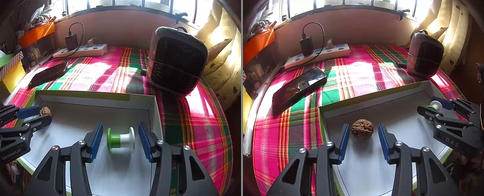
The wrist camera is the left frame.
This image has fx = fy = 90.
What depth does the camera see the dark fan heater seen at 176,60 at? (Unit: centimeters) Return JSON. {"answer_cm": 12.6}
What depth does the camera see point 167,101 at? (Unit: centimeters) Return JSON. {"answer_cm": 17.1}
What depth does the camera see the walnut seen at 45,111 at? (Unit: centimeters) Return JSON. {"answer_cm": 12.0}
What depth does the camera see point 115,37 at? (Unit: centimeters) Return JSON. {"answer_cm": 37.5}
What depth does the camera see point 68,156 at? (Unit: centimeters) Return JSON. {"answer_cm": 6.1}
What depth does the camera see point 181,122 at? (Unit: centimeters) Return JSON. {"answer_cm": 13.9}
